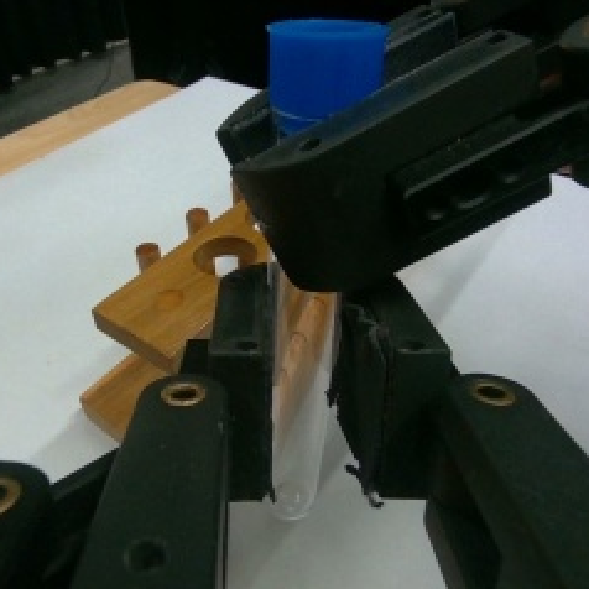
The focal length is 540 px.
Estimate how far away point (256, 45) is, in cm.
122.5
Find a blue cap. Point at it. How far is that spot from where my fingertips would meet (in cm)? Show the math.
Where the fingertips would meet: pixel (300, 328), depth ≈ 11.4 cm
Blue cap: pixel (325, 50), depth ≈ 7.4 cm
Ahead = object depth - fingertip depth = 7.4 - 11.4 = -4.0 cm
Right of the fingertips ≈ 0.0 cm
Down from the fingertips ≈ -4.1 cm
Total distance = √(ahead² + right² + down²) = √((-4.0)² + 0.0² + (-4.1)²) = 5.7 cm
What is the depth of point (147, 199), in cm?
37.4
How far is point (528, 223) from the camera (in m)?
0.342
